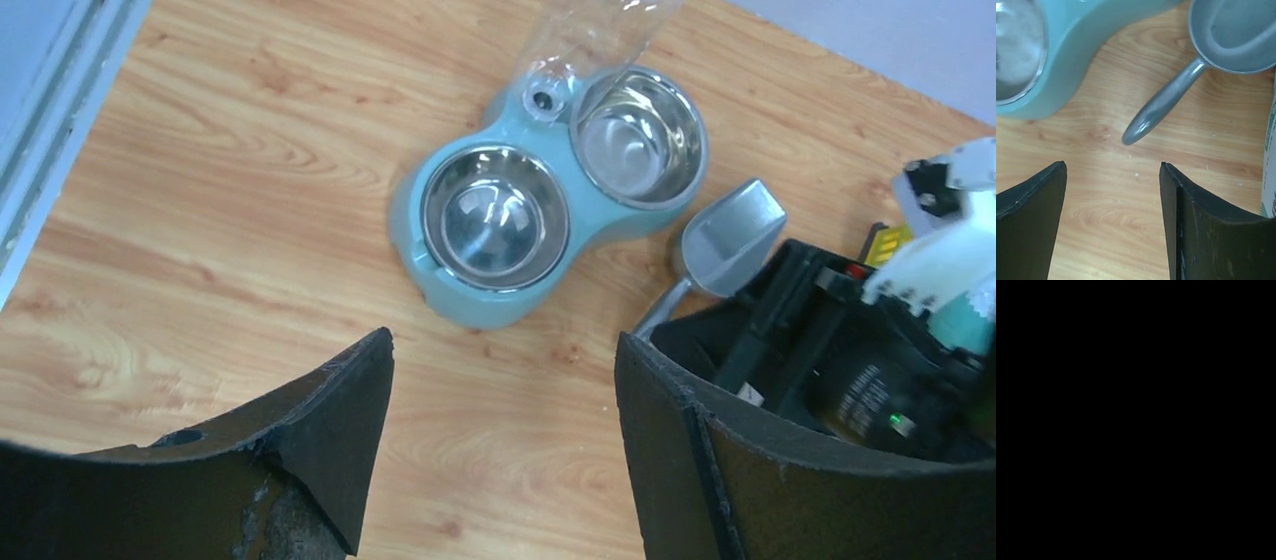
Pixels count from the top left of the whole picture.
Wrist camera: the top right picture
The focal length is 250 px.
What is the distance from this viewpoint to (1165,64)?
23.6cm

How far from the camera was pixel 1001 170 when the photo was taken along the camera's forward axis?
11.91 inches

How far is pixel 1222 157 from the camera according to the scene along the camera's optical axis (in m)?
0.25

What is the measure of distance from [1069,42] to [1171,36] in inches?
3.61

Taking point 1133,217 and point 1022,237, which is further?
point 1133,217

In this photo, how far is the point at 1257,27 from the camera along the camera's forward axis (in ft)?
0.69

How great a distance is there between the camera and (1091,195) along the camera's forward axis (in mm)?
288

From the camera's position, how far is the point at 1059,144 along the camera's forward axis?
278 mm

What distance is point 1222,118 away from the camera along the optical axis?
0.788ft

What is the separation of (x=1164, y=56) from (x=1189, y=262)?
0.635 ft

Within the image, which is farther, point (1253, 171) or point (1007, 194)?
point (1253, 171)

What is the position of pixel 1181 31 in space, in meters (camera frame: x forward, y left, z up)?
(0.226, -0.040, 0.098)

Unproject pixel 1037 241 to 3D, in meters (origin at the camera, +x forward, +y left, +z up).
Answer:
(0.096, 0.039, -0.040)

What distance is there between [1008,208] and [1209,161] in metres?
0.21

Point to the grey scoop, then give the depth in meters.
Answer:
[1247, 26], 0.211 meters

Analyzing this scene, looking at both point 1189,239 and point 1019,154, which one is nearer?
point 1189,239

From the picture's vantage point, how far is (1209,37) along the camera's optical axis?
0.679 feet

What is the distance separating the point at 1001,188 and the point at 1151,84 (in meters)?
0.23
